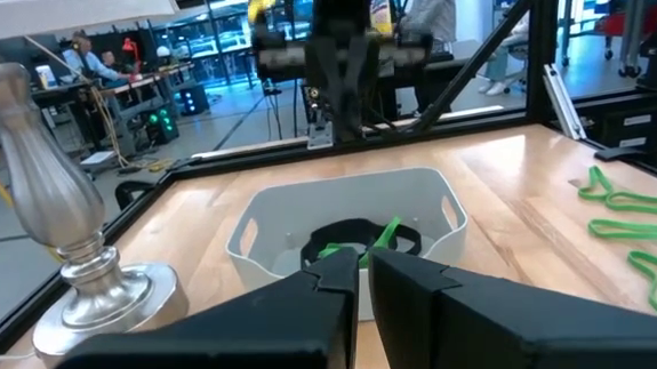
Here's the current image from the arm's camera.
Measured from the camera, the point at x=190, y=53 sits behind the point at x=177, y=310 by 3.94 m.
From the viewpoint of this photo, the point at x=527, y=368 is 0.04 m away.
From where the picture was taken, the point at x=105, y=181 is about 3.41 m away.
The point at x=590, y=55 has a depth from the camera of 3.77 m.
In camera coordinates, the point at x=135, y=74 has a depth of 3.89 m.
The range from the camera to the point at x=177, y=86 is 4.31 m.
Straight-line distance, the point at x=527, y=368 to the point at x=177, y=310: 0.36 m.
